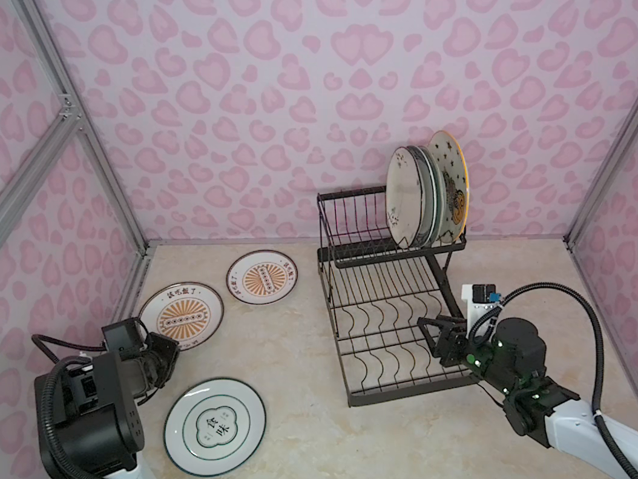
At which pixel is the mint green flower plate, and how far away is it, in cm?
(440, 227), 83.6 cm
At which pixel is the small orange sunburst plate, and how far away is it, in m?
(258, 275), 1.152 m
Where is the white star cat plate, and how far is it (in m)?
(448, 148), 0.877 m
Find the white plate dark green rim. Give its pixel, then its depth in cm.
(427, 172), 80.9 cm
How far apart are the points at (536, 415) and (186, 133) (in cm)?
89.5
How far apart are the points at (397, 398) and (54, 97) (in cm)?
91.5
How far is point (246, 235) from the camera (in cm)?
126.3
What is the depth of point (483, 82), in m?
0.942
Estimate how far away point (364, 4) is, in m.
0.837
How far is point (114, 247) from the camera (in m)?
1.156
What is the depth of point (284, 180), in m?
1.120
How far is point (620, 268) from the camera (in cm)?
108.6
